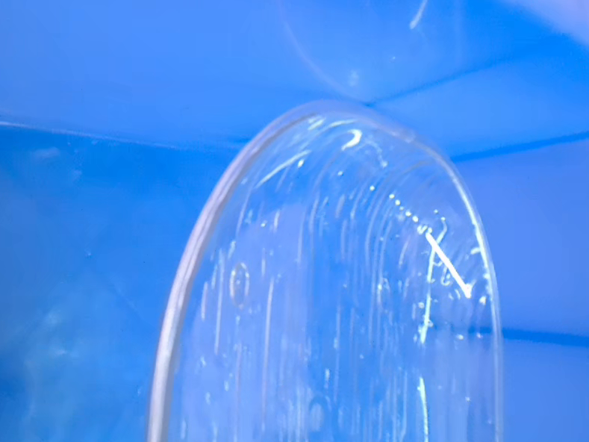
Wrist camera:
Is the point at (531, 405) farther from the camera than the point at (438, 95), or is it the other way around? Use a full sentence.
Of the point at (531, 405) and the point at (438, 95), the more remote from the camera is the point at (531, 405).

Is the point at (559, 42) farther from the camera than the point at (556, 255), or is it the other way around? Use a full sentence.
Of the point at (559, 42) and the point at (556, 255), the more remote from the camera is the point at (556, 255).

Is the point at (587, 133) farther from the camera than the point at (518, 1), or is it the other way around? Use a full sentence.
Of the point at (587, 133) and the point at (518, 1), the more remote from the camera is the point at (587, 133).

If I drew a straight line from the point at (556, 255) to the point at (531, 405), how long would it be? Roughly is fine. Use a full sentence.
The point at (531, 405) lies at a distance from the point at (556, 255) of about 5 centimeters.

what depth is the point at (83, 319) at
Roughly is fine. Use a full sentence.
Looking through the camera, the point at (83, 319) is about 12 centimeters away.

